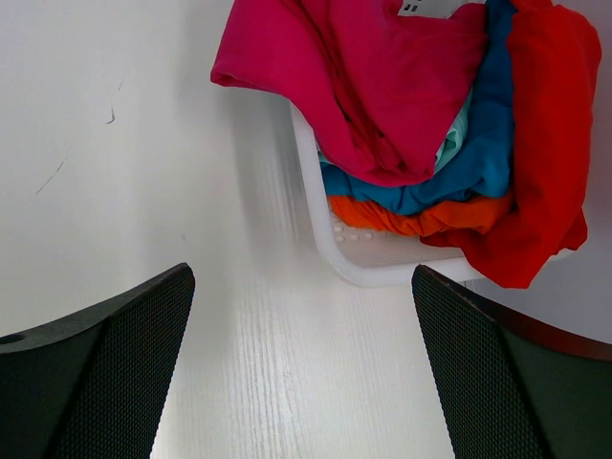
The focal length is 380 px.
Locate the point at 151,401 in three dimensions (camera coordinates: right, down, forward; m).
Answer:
(-0.048, 0.053, 0.114)

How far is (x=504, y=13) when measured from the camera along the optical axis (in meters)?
0.305

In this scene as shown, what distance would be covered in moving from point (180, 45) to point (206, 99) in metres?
0.059

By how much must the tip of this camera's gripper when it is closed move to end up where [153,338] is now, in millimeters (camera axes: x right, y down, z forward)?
(-45, 15, -35)

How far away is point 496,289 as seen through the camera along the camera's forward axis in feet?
1.385

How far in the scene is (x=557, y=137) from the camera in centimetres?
23.7

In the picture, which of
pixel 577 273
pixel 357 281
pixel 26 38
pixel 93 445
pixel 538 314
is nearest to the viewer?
pixel 93 445

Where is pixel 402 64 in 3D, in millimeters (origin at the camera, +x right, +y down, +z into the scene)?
(80, -139, 314)

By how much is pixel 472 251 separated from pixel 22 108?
1.203ft

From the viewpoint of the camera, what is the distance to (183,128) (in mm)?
332

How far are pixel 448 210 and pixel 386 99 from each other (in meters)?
0.100

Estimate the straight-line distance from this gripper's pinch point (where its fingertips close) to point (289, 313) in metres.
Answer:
0.188

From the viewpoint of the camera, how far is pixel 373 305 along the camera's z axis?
0.357 m

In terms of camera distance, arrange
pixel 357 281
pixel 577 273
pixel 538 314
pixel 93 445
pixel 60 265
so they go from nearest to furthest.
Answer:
pixel 93 445 < pixel 357 281 < pixel 60 265 < pixel 577 273 < pixel 538 314

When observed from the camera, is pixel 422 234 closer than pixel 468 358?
No

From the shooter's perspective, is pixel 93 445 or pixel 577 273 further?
pixel 577 273

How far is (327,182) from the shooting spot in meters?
0.342

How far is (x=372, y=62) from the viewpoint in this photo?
0.254 meters

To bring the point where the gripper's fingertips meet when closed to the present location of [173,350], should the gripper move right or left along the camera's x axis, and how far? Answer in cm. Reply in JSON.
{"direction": "left", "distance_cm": 4.4}

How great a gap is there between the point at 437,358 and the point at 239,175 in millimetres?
255

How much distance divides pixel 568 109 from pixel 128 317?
27.6 cm

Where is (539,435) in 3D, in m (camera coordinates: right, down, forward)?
(0.045, 0.040, 0.071)

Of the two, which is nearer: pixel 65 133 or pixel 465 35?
pixel 65 133

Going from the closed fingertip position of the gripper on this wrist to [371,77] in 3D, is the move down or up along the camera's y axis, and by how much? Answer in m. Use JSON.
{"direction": "up", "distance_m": 0.121}

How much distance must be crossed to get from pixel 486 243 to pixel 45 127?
1.153 ft

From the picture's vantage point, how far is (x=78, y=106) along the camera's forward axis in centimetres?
30.6

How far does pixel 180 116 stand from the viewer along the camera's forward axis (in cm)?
33.3
